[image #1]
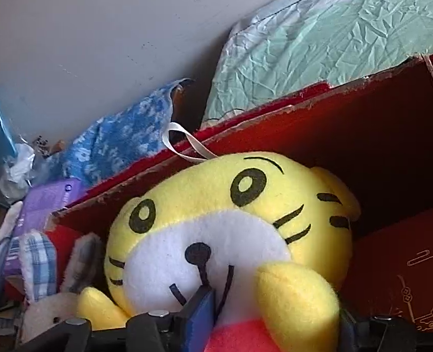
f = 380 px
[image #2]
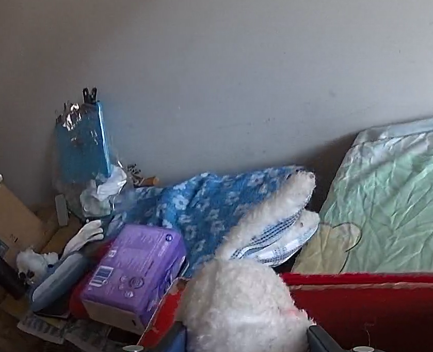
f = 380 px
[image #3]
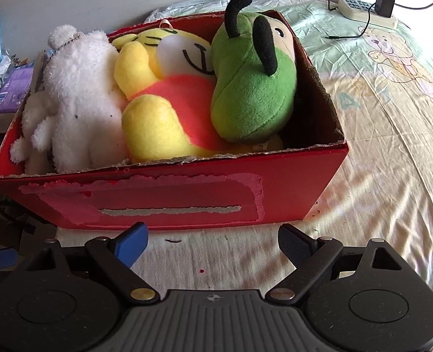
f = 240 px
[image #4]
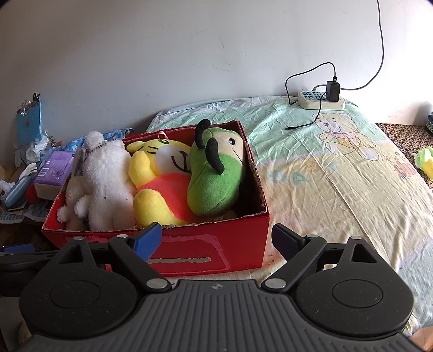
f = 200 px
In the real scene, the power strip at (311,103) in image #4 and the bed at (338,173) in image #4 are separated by 31 cm, point to point.
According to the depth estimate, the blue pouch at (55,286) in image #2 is 68 cm from the camera.
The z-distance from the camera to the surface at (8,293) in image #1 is 52 cm.
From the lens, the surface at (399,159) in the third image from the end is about 50 cm away.
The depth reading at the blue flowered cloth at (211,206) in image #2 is 69 cm.
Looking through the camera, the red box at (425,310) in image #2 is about 20 cm away.
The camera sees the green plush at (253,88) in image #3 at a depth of 13 cm.
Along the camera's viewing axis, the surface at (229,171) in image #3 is 13 cm out.
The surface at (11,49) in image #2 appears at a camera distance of 96 cm.
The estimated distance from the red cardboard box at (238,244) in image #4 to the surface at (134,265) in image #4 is 15 cm.
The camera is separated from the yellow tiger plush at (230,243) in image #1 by 15 cm.
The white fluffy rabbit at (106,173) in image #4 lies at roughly 22 cm from the camera.
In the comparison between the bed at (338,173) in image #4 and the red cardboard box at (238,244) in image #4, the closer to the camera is the red cardboard box.
